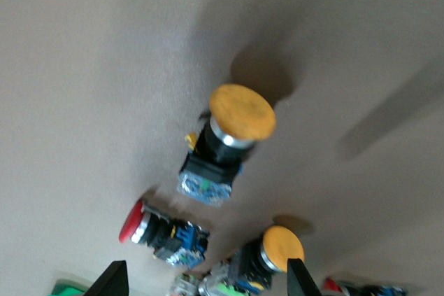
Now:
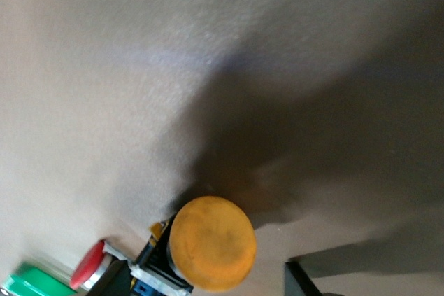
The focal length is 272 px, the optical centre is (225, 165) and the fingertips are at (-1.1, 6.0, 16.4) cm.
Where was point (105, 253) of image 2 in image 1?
[143, 212]
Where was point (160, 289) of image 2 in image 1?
[203, 196]
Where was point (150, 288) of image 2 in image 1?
[190, 229]
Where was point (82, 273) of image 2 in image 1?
[128, 230]
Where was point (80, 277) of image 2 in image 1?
[126, 233]
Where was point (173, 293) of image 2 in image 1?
[215, 194]
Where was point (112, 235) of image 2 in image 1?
[149, 188]
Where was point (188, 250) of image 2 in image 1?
[225, 108]
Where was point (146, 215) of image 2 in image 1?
[179, 143]
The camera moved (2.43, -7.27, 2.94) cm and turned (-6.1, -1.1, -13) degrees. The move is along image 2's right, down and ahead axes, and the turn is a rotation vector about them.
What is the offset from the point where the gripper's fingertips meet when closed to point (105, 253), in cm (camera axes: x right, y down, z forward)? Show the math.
Match in image 1: (143, 212)
Lens distortion: small
Without the rotation = (143, 212) rotated by (6.1, 1.1, 13) degrees = (144, 164)
Disparity in y = 164 − 253 = -89 px
Pixels from centre = 164 − 165 = -1 px
Depth = (focal length × move down − pixels from centre × move ahead) ÷ disparity = (272 × (-7.27) − (-1) × 2.94) ÷ (-89) = (-1977.44 − (-2.94)) ÷ (-89) = -1974.5 ÷ (-89) = 22.2 cm
Right of the camera ≈ -9.9 cm
Down from the camera ≈ 7.3 cm
From the fingertips = (right, down, depth) − fingertips = (-9.9, 7.3, 22.2) − (-1.1, 6.0, 16.4) = (-8.8, 1.3, 5.8) cm
Would the fingertips close on that exact spot? no
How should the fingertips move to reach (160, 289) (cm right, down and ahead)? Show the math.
Match in image 1: (203, 196)
Lens distortion: small
Without the rotation = (203, 196) rotated by (6.1, 1.1, 13) degrees = (205, 162)
Disparity in y = 162 − 289 = -127 px
Pixels from centre = 162 − 165 = -3 px
Depth = (focal length × move down − pixels from centre × move ahead) ÷ disparity = (272 × (-7.27) − (-3) × 2.94) ÷ (-127) = (-1977.44 − (-8.82)) ÷ (-127) = -1968.62 ÷ (-127) = 15.5 cm
Right of the camera = (x − centre x) × depth ÷ focal length = (160 − 225) × 15.5 ÷ 272 = -3.7 cm
Down from the camera = (y − centre y) × depth ÷ focal length = (289 − 165) × 15.5 ÷ 272 = 7.1 cm
From the fingertips = (right, down, depth) − fingertips = (-3.7, 7.1, 15.5) − (-1.1, 6.0, 16.4) = (-2.6, 1.1, -0.9) cm
Would the fingertips close on that exact spot? maybe
